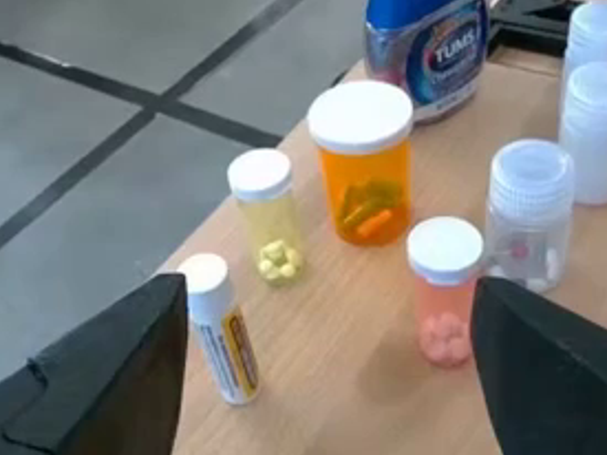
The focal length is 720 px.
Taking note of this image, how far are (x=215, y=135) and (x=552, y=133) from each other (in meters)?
1.712

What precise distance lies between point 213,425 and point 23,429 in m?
0.238

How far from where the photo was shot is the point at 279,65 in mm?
2244

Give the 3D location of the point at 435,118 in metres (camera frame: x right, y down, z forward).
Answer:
(0.073, -0.061, 0.396)

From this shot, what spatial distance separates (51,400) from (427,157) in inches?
13.03

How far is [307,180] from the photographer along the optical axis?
0.382 meters

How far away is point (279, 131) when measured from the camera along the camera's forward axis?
2.006m

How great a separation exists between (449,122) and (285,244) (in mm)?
129

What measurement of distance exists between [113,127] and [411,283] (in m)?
1.951

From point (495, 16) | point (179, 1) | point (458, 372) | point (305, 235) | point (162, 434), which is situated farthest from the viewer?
point (179, 1)

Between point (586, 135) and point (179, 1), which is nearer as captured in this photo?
point (586, 135)

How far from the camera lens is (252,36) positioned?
2.387 metres

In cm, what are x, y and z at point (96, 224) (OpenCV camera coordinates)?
(-54.1, -1.0, 184.6)

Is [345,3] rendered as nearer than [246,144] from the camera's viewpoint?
No

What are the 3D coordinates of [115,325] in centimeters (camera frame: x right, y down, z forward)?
(-2.2, 1.1, 8.4)

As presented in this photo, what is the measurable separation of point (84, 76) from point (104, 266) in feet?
3.015

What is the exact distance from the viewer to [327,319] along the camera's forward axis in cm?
31.8

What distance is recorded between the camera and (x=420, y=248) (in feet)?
0.846

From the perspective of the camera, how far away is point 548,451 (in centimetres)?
8.7

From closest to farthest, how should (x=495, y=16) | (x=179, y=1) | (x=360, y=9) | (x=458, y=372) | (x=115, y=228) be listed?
1. (x=458, y=372)
2. (x=495, y=16)
3. (x=115, y=228)
4. (x=360, y=9)
5. (x=179, y=1)

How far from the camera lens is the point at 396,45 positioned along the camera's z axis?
14.14 inches

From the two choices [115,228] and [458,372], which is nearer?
[458,372]

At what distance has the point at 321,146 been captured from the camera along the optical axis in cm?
31.2
